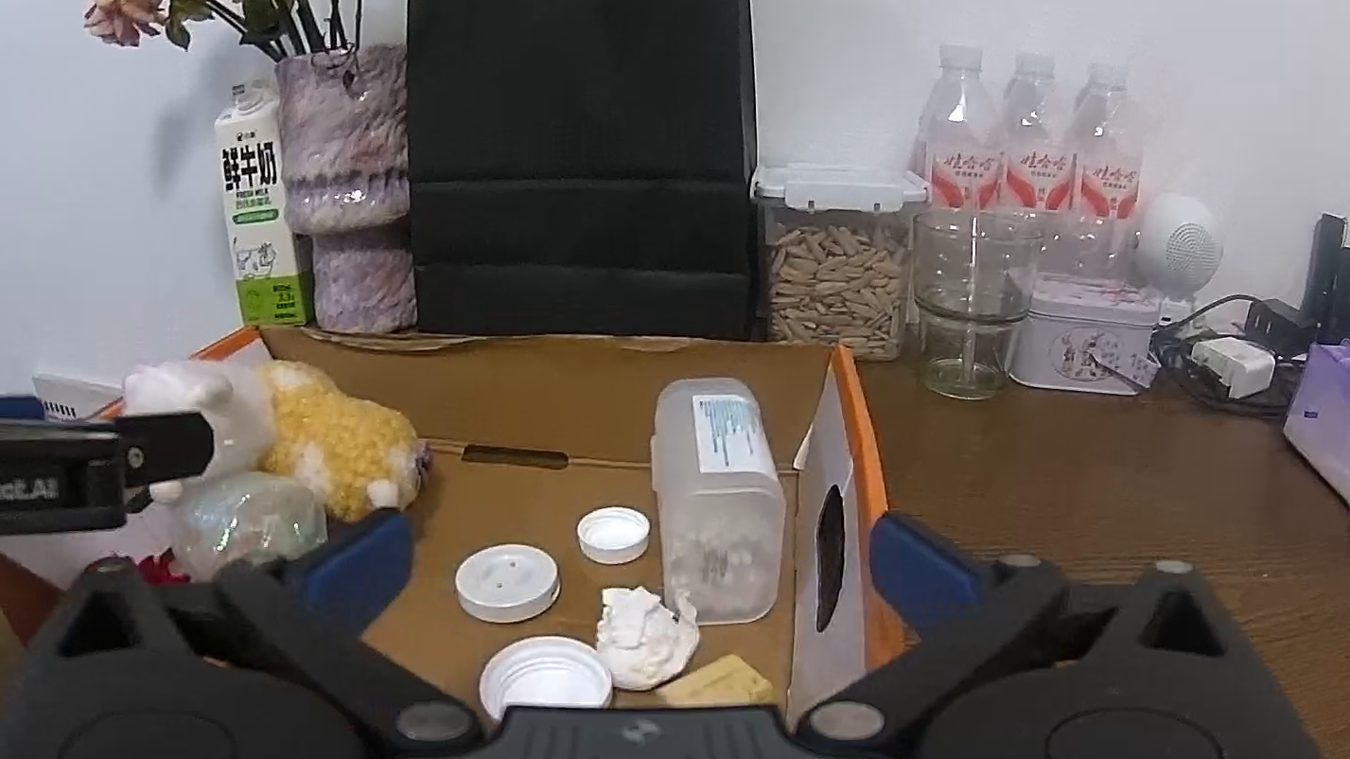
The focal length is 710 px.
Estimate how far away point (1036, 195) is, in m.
0.459
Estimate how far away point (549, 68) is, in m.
0.458
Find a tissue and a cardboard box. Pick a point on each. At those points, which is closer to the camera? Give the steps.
Tissue: pixel (644, 644), depth ≈ 21.6 cm
Cardboard box: pixel (539, 427), depth ≈ 36.1 cm
Comparison: 21.6 < 36.1
Closer to the camera: tissue
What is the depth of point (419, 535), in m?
0.304
